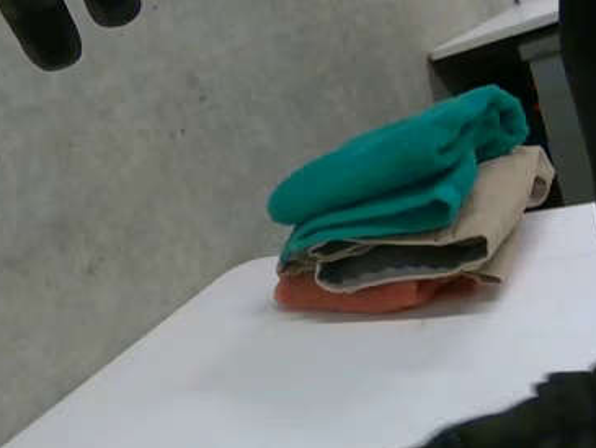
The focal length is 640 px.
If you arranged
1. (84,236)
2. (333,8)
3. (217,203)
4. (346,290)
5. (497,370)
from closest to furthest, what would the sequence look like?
(497,370), (346,290), (84,236), (217,203), (333,8)

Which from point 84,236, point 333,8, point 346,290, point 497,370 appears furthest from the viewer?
point 333,8

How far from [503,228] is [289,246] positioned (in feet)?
0.660

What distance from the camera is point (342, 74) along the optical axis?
131.1 cm

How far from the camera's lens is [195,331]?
747 mm

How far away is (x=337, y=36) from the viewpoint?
4.309 ft

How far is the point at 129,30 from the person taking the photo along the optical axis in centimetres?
85.5

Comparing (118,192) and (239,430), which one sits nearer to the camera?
(239,430)

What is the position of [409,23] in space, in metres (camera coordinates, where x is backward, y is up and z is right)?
(-1.628, 0.513, 0.284)

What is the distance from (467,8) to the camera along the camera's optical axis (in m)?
2.048

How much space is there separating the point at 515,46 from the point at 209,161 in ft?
3.477

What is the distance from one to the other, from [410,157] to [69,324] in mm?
435

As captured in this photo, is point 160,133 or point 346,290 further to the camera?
point 160,133

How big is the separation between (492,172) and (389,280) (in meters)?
0.131

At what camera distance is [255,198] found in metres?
1.024

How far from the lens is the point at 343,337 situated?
58.2cm

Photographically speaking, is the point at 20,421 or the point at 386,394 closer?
the point at 386,394

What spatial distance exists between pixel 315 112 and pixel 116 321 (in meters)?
0.600

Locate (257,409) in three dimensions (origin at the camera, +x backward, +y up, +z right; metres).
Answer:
(-0.512, -0.147, -0.032)

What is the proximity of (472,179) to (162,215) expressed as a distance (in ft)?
1.525

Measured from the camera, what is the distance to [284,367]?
22.34 inches

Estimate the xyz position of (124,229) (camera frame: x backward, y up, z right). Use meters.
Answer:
(-0.804, -0.007, -0.216)

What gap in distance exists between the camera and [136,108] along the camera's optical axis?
84.7 cm
